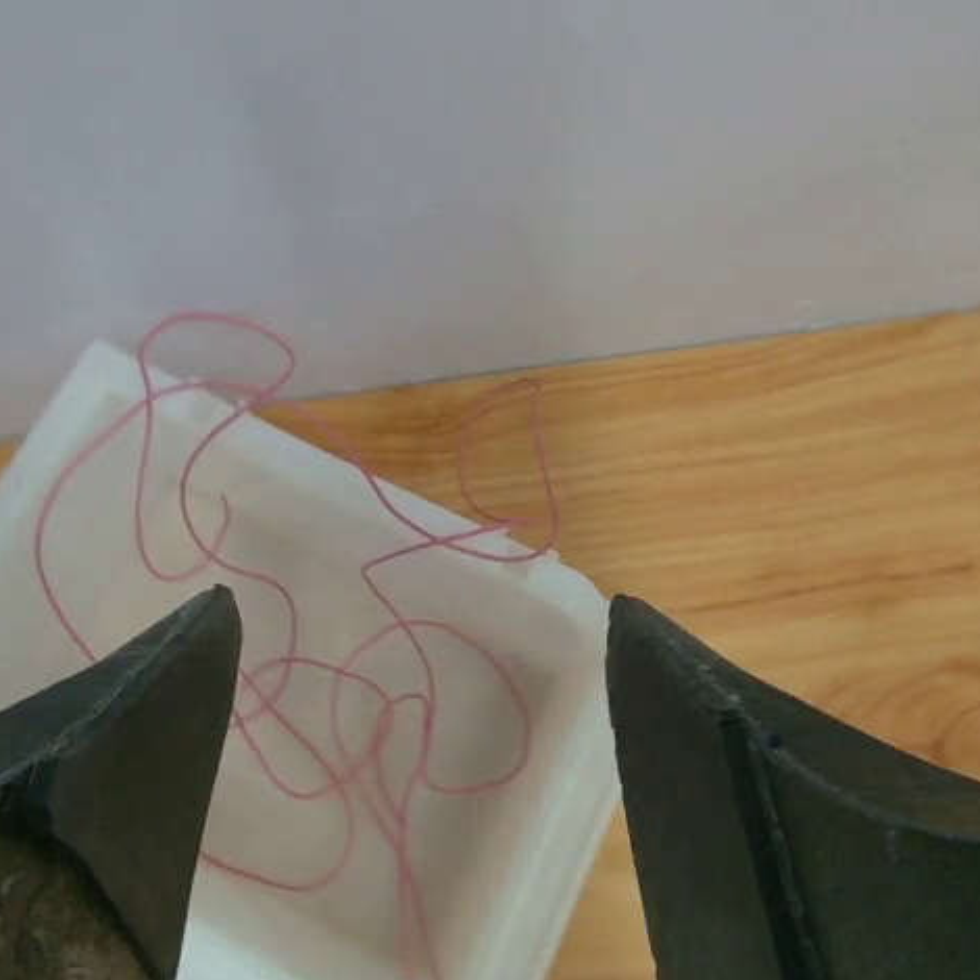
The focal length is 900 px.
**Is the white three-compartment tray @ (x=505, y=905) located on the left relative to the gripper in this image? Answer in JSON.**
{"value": false}

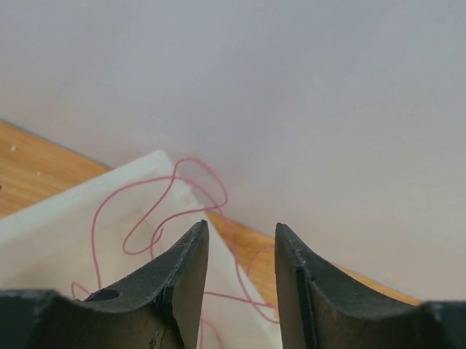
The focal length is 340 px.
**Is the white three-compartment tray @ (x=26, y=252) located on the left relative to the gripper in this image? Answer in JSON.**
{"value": true}

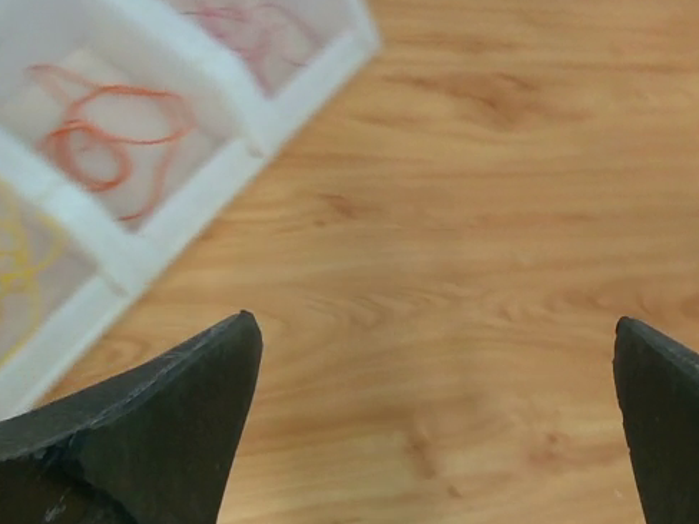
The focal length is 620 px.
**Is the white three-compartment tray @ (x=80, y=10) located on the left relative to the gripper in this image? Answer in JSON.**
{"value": true}

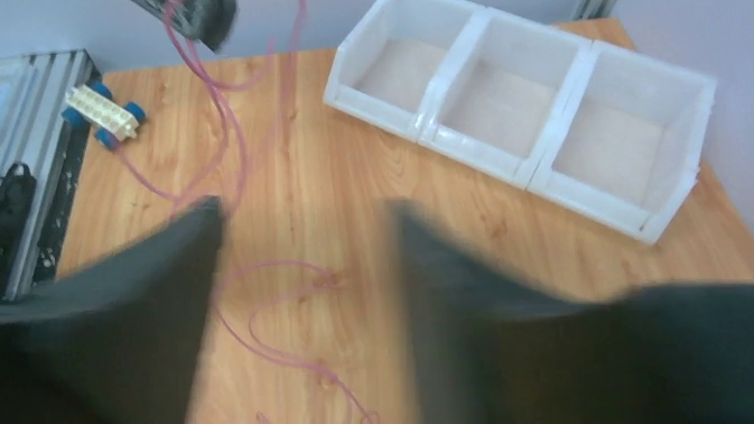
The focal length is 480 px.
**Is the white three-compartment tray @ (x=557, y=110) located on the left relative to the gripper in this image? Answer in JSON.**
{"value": false}

